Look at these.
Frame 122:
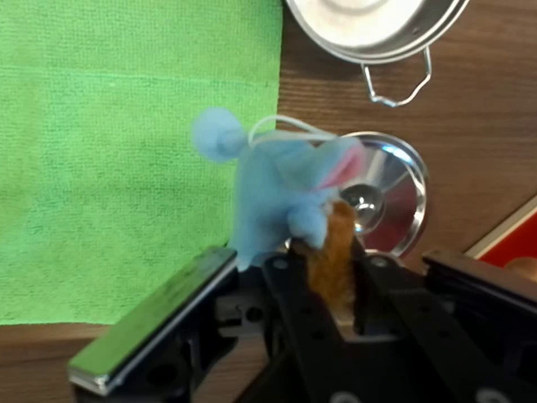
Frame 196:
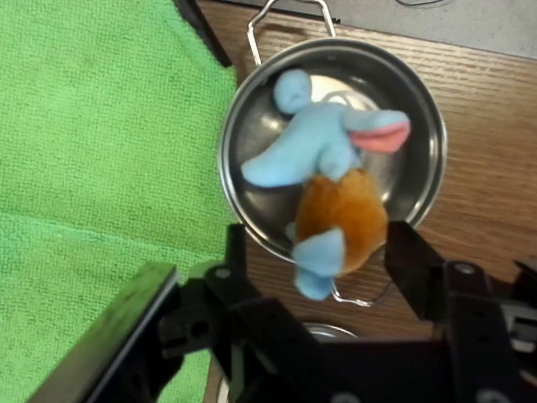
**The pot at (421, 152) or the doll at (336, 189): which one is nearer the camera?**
doll

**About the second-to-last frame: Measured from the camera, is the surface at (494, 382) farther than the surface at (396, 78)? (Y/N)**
N

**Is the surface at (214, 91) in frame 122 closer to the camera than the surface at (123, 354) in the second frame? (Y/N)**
N

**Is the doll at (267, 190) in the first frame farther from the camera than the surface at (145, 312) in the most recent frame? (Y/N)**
Y

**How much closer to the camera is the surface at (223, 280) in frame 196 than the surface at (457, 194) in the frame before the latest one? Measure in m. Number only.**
0.174

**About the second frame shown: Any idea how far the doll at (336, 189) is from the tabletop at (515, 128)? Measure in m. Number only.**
0.130

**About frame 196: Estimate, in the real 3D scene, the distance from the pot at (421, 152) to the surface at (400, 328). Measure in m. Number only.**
0.106

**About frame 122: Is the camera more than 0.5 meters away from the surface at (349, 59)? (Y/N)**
N

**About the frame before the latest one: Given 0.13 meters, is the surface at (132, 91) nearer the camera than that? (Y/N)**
N

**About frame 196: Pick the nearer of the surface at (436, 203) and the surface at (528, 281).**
surface at (528, 281)

